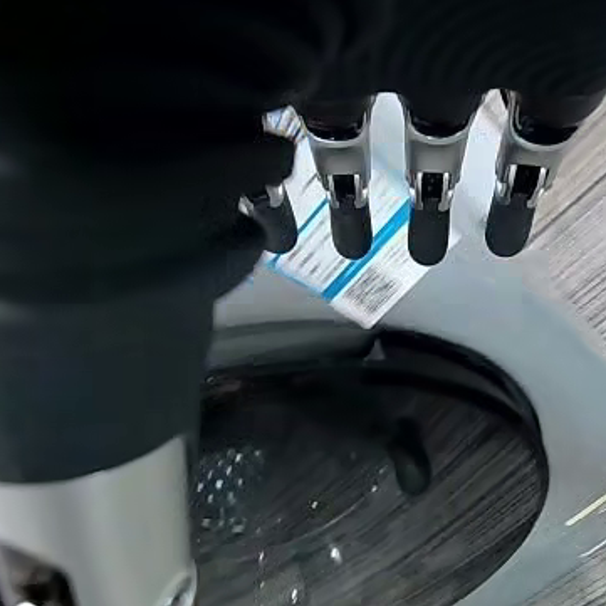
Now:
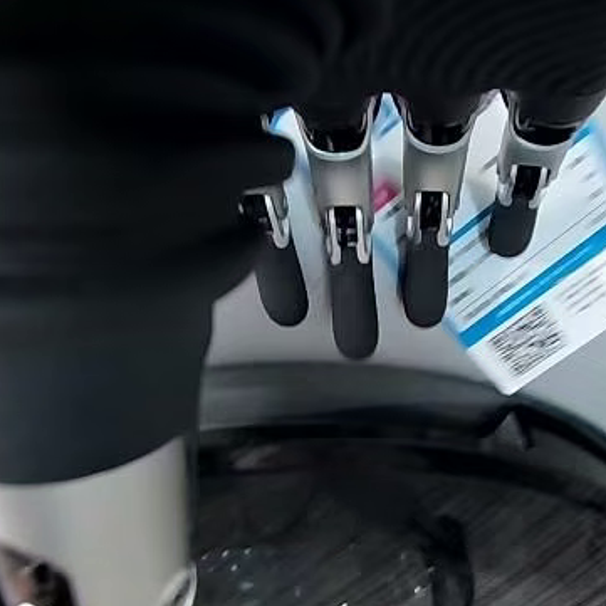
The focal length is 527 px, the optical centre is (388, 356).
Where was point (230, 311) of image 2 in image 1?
hidden
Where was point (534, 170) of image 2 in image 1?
on the gripper
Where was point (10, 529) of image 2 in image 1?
on the gripper
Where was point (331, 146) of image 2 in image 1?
on the gripper
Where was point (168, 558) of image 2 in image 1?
on the gripper
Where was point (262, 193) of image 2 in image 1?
on the gripper
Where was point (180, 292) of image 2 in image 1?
on the gripper
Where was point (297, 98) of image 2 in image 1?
on the gripper
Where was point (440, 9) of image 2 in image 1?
on the gripper
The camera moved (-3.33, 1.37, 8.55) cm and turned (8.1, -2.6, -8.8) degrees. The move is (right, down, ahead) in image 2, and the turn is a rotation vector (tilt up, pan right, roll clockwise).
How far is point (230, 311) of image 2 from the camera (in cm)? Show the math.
Same point in image 1: hidden, so can't triangulate
Estimated depth ~ 16.9 cm
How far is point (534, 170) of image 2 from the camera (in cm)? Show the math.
Same point in image 1: it moves with the camera, so can't triangulate
Estimated depth ~ 13.2 cm
